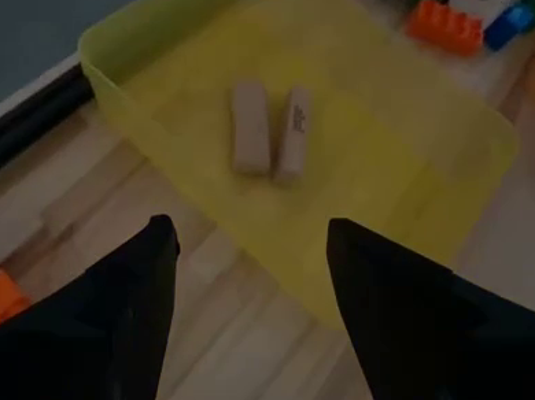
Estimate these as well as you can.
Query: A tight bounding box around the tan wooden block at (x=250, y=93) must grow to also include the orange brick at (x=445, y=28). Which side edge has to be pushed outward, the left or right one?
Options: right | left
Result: right
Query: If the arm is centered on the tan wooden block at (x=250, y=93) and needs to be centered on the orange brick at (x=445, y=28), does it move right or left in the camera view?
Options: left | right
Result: right
